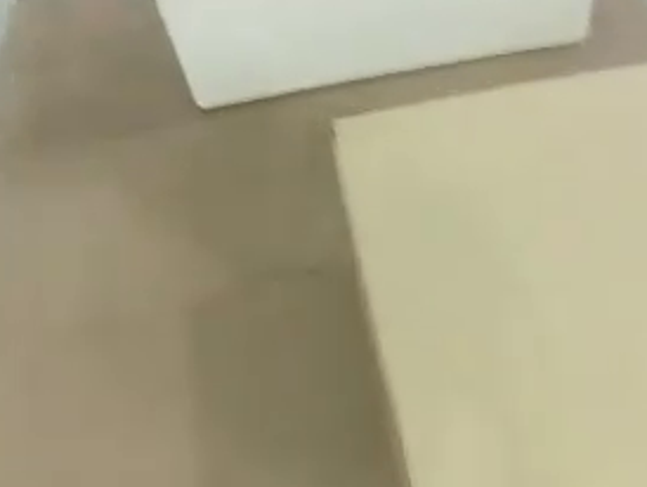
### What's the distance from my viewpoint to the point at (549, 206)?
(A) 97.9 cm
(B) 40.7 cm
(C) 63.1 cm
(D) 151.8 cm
B

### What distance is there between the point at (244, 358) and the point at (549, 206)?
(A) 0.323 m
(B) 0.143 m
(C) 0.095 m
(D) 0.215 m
D

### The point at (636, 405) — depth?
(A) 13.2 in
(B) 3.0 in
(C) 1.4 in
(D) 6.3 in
A

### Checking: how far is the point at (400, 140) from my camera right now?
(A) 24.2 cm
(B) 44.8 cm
B

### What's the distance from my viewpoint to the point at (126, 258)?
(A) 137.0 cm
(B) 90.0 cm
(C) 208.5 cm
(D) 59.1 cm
D

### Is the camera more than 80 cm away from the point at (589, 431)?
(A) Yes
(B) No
B

